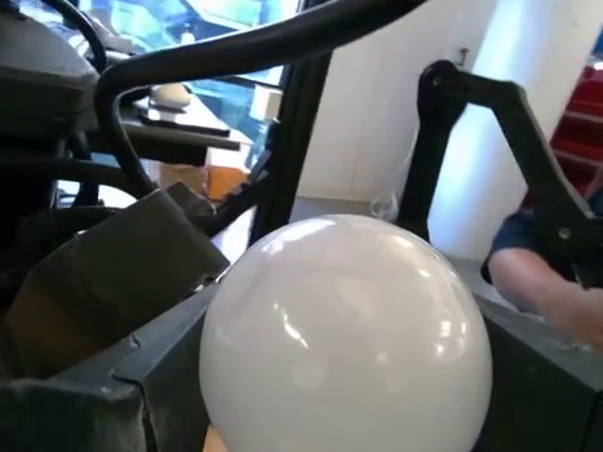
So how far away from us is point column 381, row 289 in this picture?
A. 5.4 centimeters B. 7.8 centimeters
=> B. 7.8 centimeters
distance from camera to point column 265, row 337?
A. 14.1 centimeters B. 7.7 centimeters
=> B. 7.7 centimeters
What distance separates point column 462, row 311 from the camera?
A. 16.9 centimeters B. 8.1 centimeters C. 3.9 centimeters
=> B. 8.1 centimeters
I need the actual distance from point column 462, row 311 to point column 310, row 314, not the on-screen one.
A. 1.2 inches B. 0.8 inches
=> A. 1.2 inches
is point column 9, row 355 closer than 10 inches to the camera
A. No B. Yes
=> B. Yes
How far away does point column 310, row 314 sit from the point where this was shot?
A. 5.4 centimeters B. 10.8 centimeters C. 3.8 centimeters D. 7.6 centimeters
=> D. 7.6 centimeters
